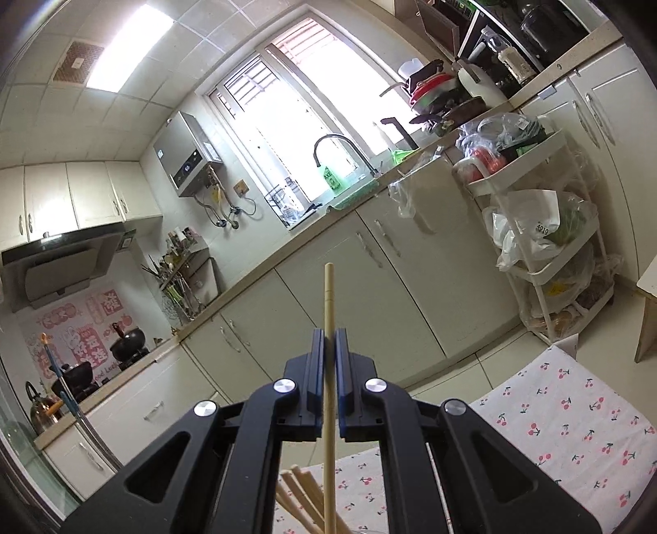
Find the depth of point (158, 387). About 90.9 cm
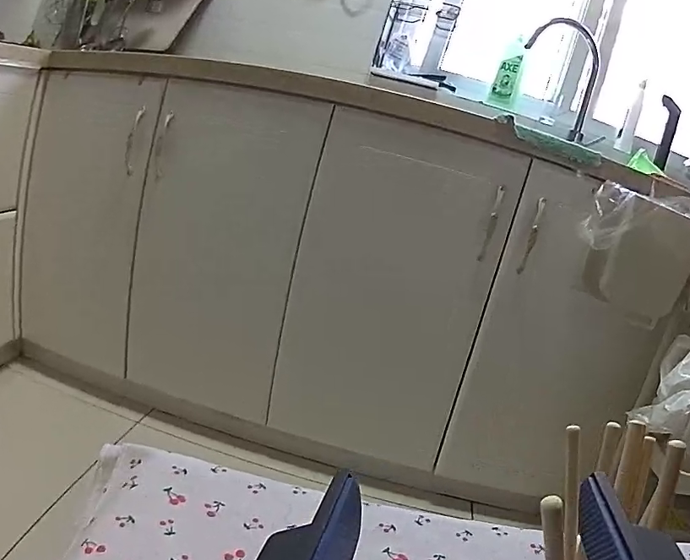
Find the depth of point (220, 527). About 31.3 cm
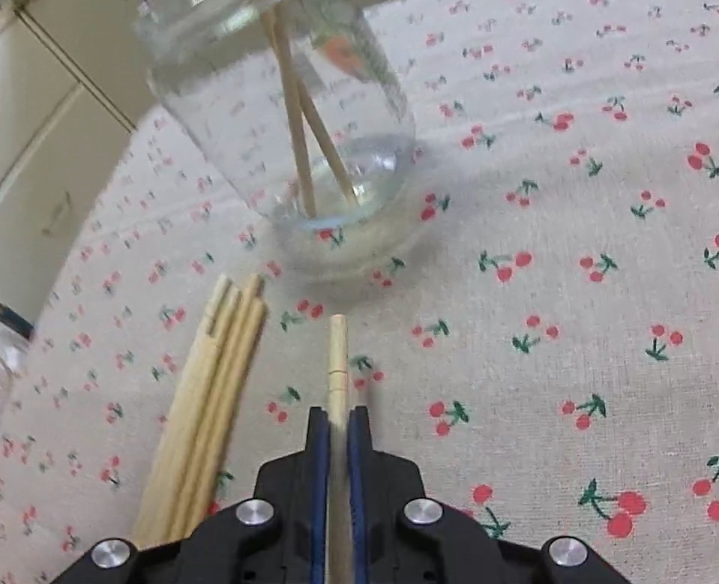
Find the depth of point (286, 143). About 16.5 cm
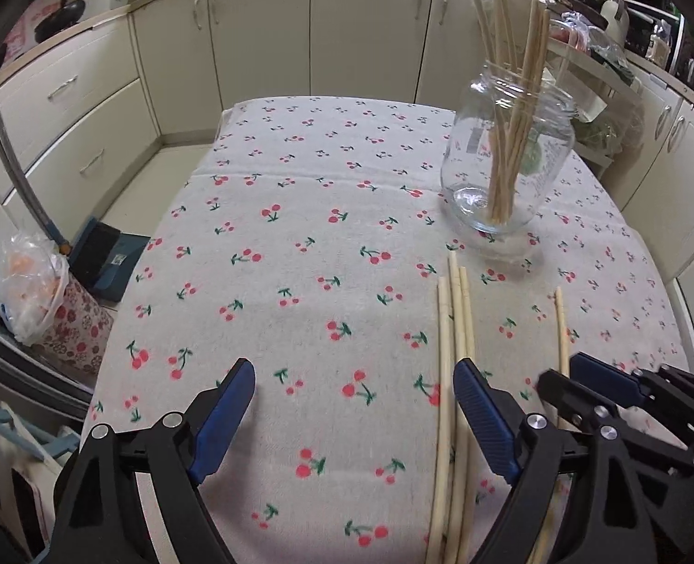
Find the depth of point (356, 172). About 22.8 cm
